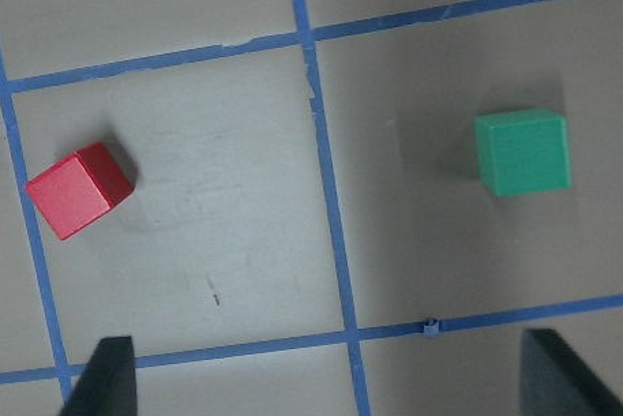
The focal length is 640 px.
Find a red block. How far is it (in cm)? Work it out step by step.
Pixel: (83, 186)
Endpoints: (43, 214), (116, 164)
Size in the image = sqrt((116 - 43)**2 + (214 - 164)**2) = 88 px
True size ~ 6.2 cm
Depth = focal length * true size / size in the image = 640 * 6.2 / 88 = 45.1 cm
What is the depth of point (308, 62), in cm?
46.9
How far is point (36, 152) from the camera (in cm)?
49.8
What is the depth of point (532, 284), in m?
0.485
